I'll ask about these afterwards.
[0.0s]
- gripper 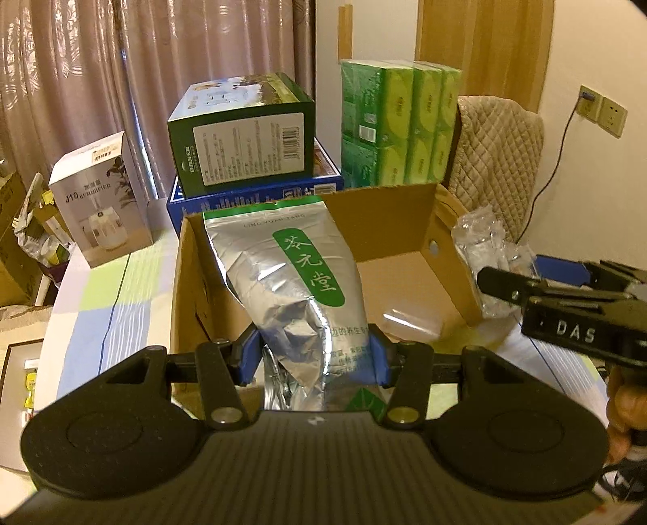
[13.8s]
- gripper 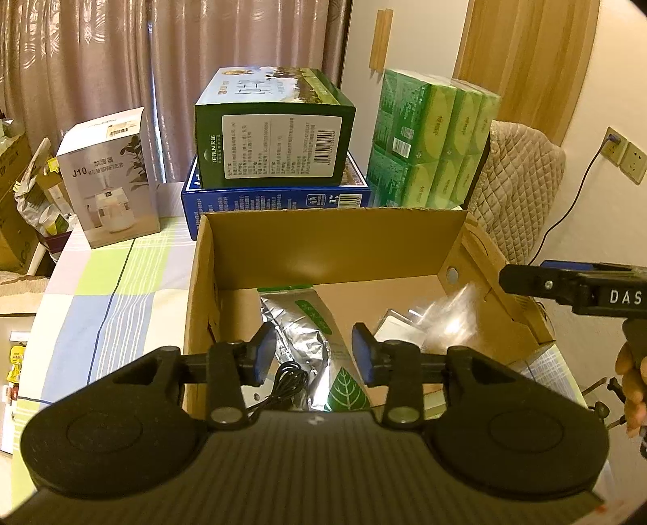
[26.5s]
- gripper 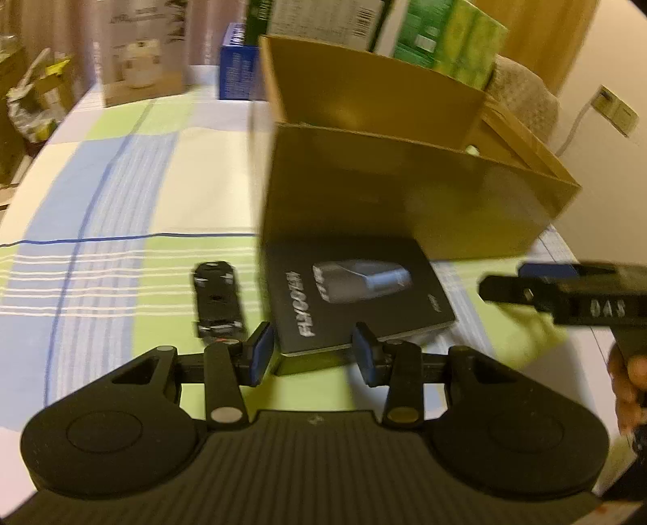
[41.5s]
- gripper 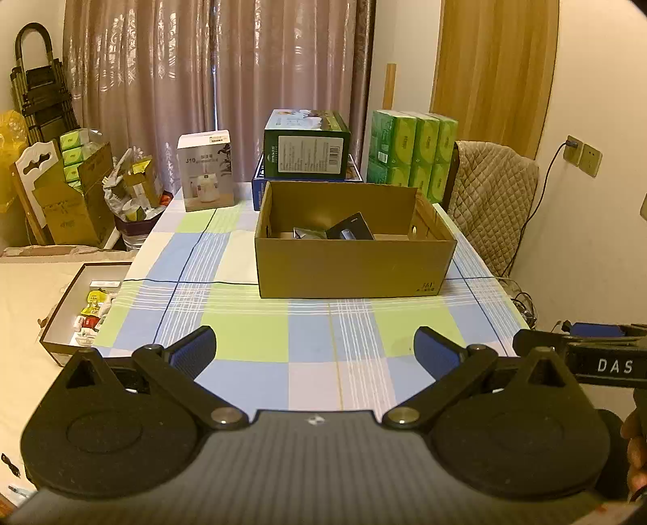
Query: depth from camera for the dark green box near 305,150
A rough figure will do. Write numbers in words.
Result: Sixty-seven centimetres
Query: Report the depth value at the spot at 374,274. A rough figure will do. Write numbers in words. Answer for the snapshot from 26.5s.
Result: Twenty centimetres
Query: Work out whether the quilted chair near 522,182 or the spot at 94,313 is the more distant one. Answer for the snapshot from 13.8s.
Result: The quilted chair near 522,182
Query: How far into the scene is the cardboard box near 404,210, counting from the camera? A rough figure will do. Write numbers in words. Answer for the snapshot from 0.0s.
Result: Thirty-nine centimetres
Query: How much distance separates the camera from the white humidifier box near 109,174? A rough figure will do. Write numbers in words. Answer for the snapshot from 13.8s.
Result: Thirty-four centimetres
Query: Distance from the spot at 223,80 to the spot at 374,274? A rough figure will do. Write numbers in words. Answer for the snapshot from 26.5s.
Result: Thirty-seven centimetres
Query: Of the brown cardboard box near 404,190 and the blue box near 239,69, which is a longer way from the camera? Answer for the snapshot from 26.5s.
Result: The blue box
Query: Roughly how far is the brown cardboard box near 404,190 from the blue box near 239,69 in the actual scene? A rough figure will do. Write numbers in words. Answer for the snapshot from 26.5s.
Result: Thirty-three centimetres
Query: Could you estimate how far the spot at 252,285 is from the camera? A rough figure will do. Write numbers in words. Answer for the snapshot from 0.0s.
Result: Fourteen centimetres
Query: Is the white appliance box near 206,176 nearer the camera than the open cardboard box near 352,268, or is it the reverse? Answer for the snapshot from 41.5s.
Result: The open cardboard box
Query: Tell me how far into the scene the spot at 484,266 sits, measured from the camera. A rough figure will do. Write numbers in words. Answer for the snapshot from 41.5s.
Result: Sixty-three centimetres
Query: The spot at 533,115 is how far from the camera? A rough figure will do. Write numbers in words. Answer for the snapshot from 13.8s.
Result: Fifty-eight centimetres
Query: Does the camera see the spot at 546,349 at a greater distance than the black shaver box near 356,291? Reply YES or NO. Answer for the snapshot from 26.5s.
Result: YES
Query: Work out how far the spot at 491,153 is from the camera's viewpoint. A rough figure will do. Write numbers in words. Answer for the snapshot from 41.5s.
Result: Eighty-four centimetres
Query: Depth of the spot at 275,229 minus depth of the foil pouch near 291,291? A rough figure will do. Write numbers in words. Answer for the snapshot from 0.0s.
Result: Three centimetres
